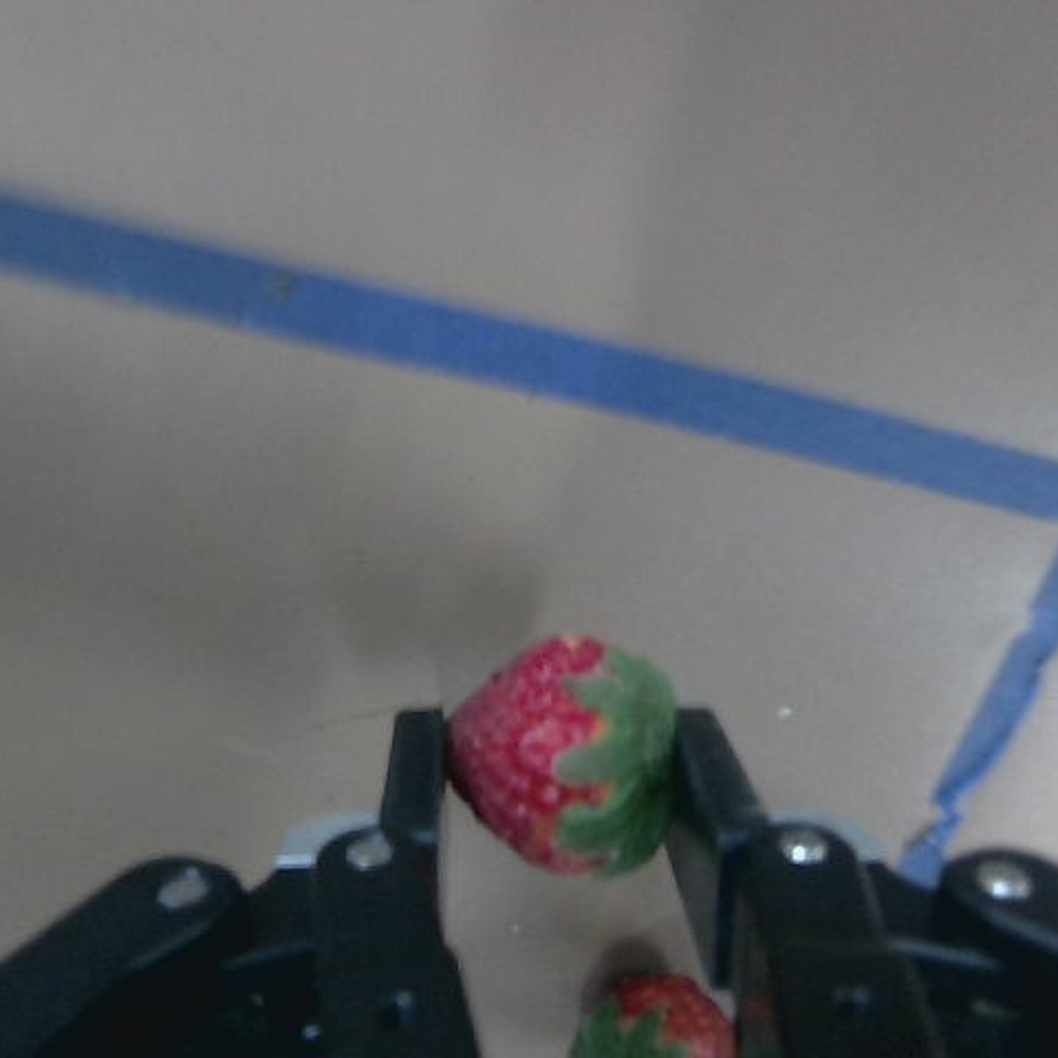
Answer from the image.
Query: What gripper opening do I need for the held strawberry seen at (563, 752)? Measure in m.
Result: roughly 0.029 m
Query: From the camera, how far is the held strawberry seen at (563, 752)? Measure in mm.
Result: roughly 132 mm
